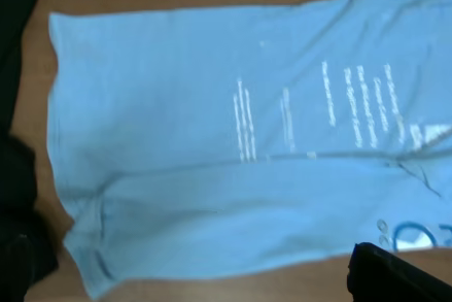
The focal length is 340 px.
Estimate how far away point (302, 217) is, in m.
0.450
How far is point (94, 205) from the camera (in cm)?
43.3
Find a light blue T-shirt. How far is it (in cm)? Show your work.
Location: (275, 134)
Edges: (276, 6), (305, 261)
Span in the image = sqrt((305 - 276)^2 + (261 - 6)^2) = 257 px
Physical span: about 35.1 cm
Distance from the camera = focal length * physical span / span in the image = 340 * 35.1 / 257 = 46.4 cm
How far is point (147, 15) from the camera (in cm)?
45.5
